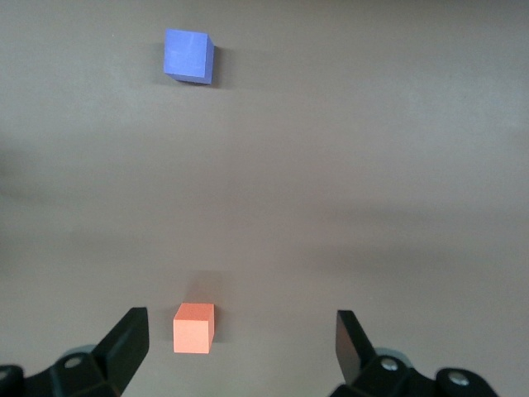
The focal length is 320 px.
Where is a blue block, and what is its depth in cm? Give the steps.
Position in the image: (188, 59)
Opposite edges: (164, 54), (213, 59)
Size in the image = sqrt((213 - 164)^2 + (59 - 54)^2) = 49 px
True size ≈ 7.1 cm
Distance from the camera = focal length * true size / size in the image = 320 * 7.1 / 49 = 46.4 cm
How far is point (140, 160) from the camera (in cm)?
54.4
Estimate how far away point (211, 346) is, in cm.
61.7
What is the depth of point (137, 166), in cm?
54.5
